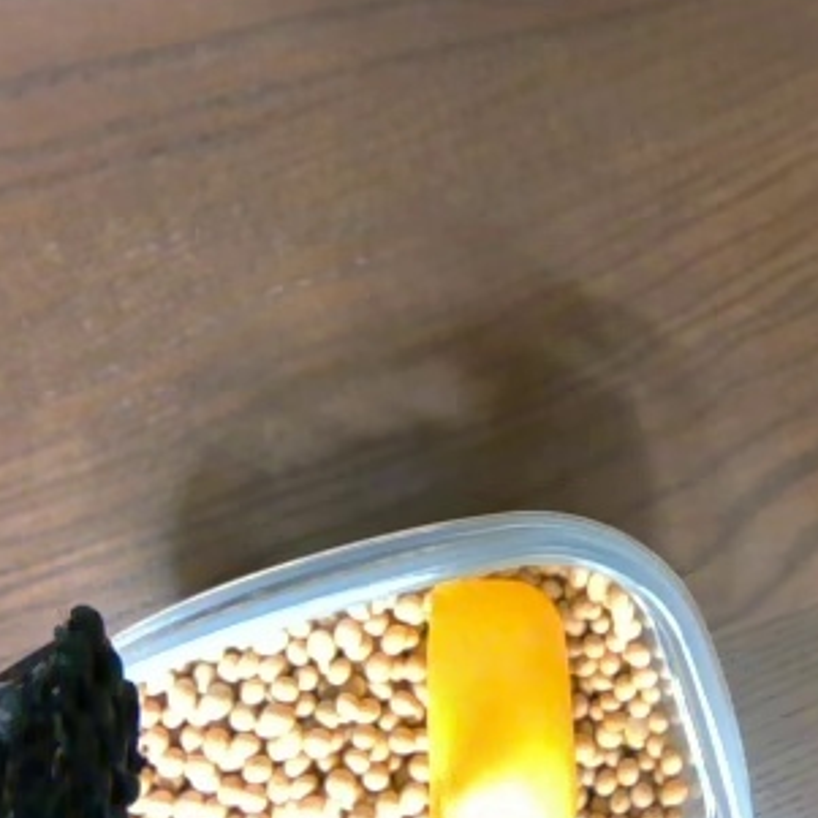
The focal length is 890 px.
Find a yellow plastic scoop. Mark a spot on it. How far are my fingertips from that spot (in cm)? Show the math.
Where the fingertips would meet: at (533, 677), depth ≈ 9.5 cm
Yellow plastic scoop: at (498, 642), depth ≈ 19.6 cm
Forward = object depth - fingertip depth = 19.6 - 9.5 = 10.1 cm
Right of the fingertips ≈ -0.8 cm
Down from the fingertips ≈ 2.9 cm
Distance = √(forward² + right² + down²) = √(10.1² + (-0.8)² + 2.9²) = 10.5 cm
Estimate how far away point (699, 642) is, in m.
0.215
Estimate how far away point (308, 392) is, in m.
0.269
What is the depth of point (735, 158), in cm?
28.0
